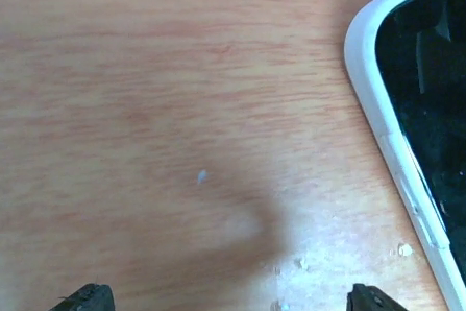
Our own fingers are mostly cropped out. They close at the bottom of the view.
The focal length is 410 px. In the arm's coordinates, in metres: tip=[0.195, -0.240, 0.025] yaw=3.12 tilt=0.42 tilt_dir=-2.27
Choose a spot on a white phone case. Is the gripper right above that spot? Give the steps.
White phone case: pixel (362, 33)
Going straight down, the gripper lands at: (213, 278)
Offset right in the picture ≈ 0.037 m
Offset up in the picture ≈ 0.066 m
Picture right, in the arm's axes = (cos(yaw), sin(yaw)) = (cos(3.12), sin(3.12)) = (-1.000, 0.022)
Picture up, in the arm's axes = (-sin(yaw), cos(yaw)) = (-0.022, -1.000)
Move = offset right × picture right + offset up × picture up = 0.037 × (-1.000, 0.022) + 0.066 × (-0.022, -1.000) = (-0.038, -0.065) m
Target = tip + move = (0.195, -0.240) + (-0.038, -0.065) = (0.157, -0.305) m
Length of the move = √((-0.038)² + (-0.065)²) = 0.075 m
Lined up (within 0.02 m)? 0.075 ≥ 0.02, so no
